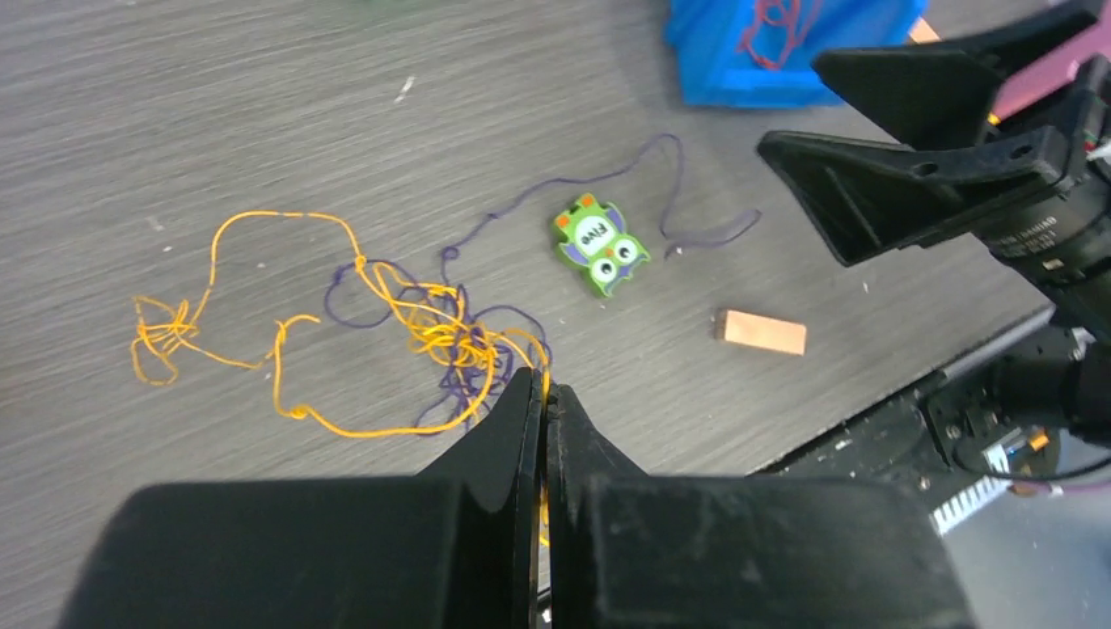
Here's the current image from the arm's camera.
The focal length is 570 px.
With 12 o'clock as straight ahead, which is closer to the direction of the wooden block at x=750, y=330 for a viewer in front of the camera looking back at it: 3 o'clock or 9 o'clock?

9 o'clock

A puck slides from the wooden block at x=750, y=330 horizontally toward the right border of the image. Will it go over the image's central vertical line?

no

